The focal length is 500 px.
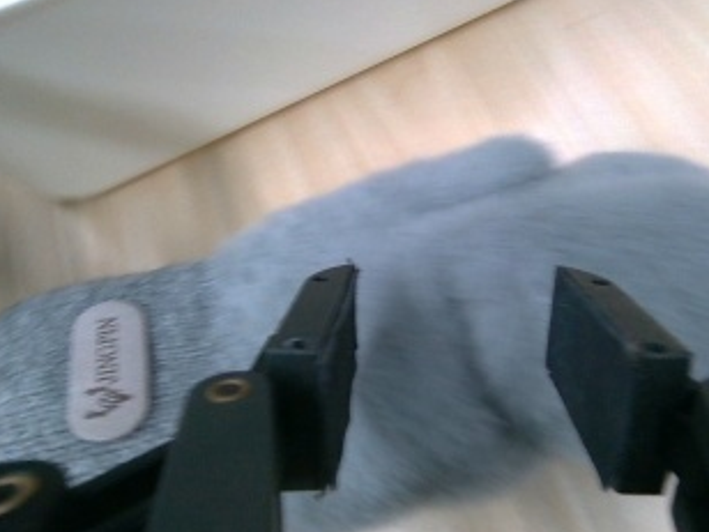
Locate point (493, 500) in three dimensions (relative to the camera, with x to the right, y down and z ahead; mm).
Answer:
(46, 77, 160)

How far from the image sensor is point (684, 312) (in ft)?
0.482

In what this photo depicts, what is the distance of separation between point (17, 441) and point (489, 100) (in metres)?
0.196

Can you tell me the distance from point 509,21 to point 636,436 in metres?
0.210

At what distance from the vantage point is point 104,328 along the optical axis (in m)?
0.136

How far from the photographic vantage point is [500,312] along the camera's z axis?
149 millimetres

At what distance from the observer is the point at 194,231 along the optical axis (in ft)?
0.719

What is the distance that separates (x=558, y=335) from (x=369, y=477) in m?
0.066

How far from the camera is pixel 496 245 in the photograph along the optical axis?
0.157m

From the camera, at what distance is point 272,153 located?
0.738 ft

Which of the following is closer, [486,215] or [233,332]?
[233,332]

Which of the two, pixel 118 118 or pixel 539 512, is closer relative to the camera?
pixel 539 512

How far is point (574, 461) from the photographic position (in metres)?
0.155

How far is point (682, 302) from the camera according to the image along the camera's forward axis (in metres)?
0.148

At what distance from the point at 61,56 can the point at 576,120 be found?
184 mm

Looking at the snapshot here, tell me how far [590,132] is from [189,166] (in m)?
0.173

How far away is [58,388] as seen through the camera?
0.128 metres

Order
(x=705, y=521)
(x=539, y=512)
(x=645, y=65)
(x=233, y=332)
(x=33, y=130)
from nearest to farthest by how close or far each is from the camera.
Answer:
(x=705, y=521) < (x=233, y=332) < (x=539, y=512) < (x=33, y=130) < (x=645, y=65)

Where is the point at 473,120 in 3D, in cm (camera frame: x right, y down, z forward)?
(5.1, -6.2, 21.0)

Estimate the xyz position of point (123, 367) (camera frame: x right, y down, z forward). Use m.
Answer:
(-0.057, 0.025, 0.131)

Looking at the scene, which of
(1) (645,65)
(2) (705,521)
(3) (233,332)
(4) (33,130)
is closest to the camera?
(2) (705,521)

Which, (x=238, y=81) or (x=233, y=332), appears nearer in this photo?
(x=233, y=332)

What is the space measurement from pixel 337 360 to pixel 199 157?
0.176 metres
